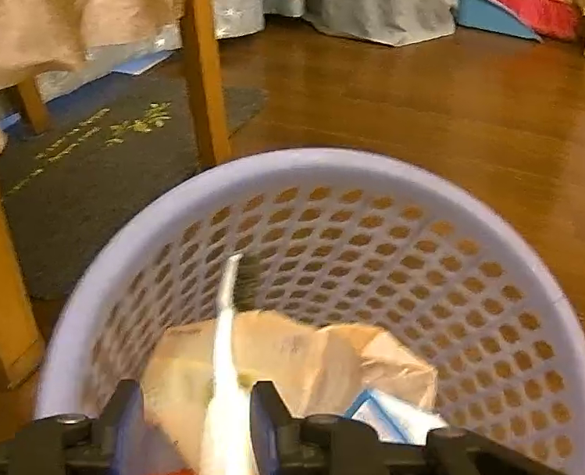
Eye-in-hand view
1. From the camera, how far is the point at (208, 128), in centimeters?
69.9 centimeters.
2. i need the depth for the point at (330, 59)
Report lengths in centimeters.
115.7 centimeters.
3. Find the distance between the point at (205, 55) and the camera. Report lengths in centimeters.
64.1 centimeters.
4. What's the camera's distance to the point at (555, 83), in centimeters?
110.0 centimeters.
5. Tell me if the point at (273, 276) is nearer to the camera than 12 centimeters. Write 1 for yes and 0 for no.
0
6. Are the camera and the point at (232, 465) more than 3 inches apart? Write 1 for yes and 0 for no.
1
